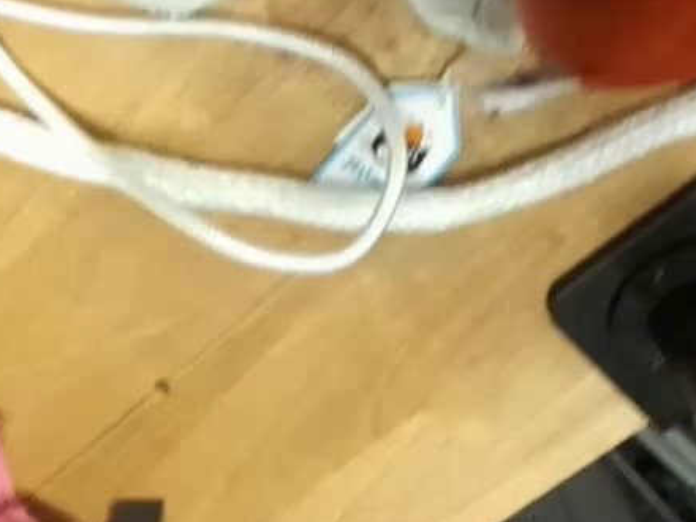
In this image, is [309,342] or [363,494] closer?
[309,342]

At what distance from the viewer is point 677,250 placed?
415 mm

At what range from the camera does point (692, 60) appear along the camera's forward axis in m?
0.315

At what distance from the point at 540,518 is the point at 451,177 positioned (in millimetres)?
1079

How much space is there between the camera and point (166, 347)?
42.3 cm

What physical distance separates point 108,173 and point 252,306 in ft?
0.246

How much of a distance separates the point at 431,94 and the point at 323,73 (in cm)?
3.5

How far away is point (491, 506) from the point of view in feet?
1.604

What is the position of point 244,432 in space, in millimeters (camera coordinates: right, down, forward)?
(-41, 68, 451)

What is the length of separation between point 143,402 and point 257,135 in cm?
12.0

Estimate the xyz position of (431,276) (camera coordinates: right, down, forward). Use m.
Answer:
(0.029, 0.006, 0.421)

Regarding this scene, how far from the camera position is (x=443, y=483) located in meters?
0.478

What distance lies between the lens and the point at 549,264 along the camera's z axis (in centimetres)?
42.4

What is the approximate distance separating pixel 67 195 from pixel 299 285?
8.8 cm

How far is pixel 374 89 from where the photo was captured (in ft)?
1.225

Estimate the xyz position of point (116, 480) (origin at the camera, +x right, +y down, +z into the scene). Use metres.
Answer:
(-0.093, 0.088, 0.455)

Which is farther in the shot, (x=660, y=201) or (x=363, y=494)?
(x=363, y=494)

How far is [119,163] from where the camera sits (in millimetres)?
375

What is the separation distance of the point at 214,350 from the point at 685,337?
167mm

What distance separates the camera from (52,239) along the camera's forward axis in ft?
1.292
